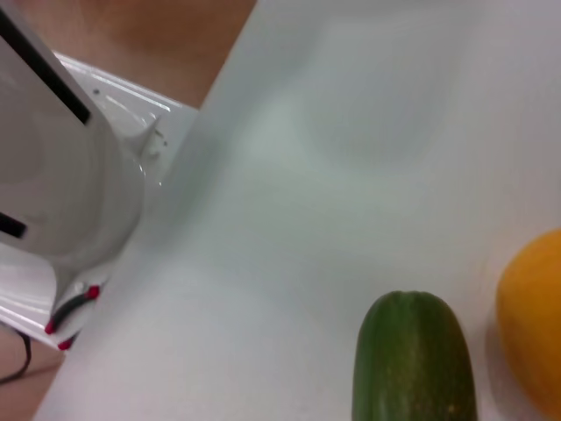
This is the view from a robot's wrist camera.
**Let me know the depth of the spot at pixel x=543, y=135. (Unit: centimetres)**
~25.6 cm

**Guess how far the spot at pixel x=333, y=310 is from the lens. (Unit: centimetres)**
~24.0 cm

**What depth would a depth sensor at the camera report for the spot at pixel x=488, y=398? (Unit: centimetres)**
~23.0 cm

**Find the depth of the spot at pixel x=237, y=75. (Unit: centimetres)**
~26.7 cm

